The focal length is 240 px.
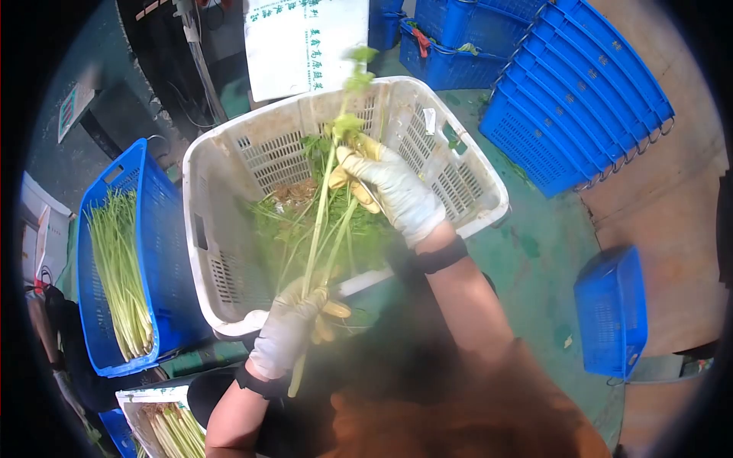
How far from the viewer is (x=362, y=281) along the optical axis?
378 mm

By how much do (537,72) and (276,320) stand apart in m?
1.087

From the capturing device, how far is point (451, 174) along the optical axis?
2.073 feet

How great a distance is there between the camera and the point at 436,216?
0.249 meters

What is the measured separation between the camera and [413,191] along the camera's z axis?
9.41 inches

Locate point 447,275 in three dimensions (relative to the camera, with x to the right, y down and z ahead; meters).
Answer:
(0.078, 0.053, 0.261)

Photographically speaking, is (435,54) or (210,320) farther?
(435,54)

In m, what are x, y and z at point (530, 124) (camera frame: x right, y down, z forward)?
(0.647, -0.458, 0.784)

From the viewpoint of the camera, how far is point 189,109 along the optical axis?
0.663 meters

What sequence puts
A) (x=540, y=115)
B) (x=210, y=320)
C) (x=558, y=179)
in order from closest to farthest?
(x=210, y=320), (x=540, y=115), (x=558, y=179)

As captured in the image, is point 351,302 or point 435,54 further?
point 435,54

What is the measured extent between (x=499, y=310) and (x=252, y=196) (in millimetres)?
761

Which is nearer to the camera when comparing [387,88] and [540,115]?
[387,88]

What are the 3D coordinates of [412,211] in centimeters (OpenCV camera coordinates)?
(3.4, -2.0, 24.5)

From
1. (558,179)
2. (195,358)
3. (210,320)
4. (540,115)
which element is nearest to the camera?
(210,320)

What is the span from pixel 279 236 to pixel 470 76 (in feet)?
4.330

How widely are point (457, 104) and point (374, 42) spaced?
577mm

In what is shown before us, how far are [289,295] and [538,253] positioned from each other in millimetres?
1008

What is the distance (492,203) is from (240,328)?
582 mm

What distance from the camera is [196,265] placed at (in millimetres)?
337

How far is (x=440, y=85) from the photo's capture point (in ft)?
3.415

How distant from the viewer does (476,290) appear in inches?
10.02

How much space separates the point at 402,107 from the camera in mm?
668
